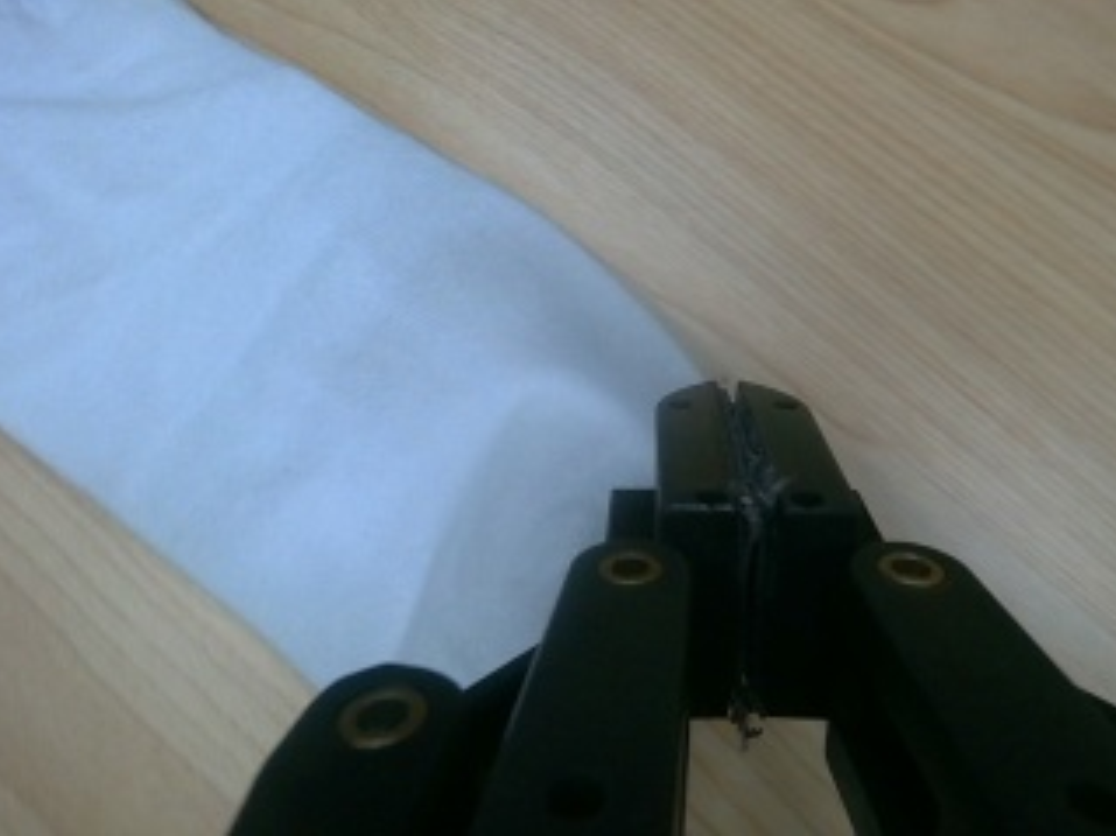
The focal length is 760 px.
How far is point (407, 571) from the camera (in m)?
0.134
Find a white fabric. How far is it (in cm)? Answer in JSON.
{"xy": [292, 337], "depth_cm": 14.2}
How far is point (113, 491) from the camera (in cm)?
13.4
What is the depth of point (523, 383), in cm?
14.3
